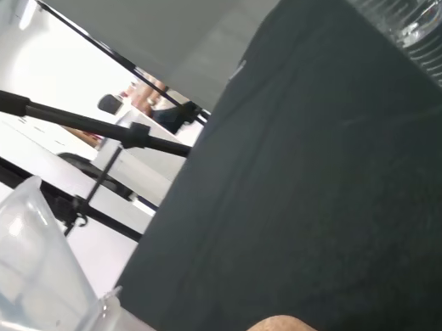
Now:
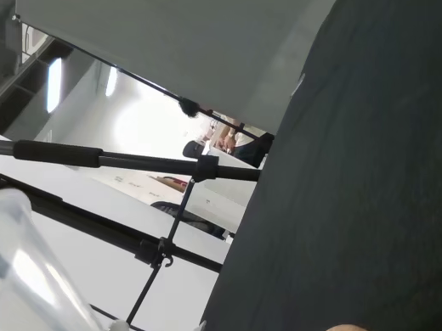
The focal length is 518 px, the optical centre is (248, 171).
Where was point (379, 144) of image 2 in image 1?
[317, 157]
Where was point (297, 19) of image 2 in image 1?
out of view
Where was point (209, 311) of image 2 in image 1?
[125, 277]
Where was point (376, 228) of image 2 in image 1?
[307, 232]
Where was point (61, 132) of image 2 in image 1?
out of view
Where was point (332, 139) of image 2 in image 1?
[271, 138]
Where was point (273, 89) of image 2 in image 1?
[204, 61]
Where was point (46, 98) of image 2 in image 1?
out of view
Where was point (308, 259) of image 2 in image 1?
[239, 246]
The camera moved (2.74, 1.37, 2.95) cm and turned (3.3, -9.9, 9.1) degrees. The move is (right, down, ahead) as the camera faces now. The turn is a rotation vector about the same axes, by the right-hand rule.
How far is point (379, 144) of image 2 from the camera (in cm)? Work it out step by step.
In image 1: (317, 157)
Lens distortion: small
Corrected for the turn = (317, 157) rotated by (-3.3, 9.9, -9.1) degrees = (410, 168)
Parallax in x = 410 − 379 = 31 px
Pixels from centre = 410 − 248 = 162 px
Depth = (focal length × move right − pixels from centre × move ahead) / parallax = (518 × 2.74 − 162 × 2.95) / 31 = (1419.32 − 477.9) / 31 = 941.42 / 31 = 30.4 cm
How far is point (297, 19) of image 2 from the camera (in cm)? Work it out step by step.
In image 1: out of view, so can't triangulate
Estimated depth ≈ 164.3 cm
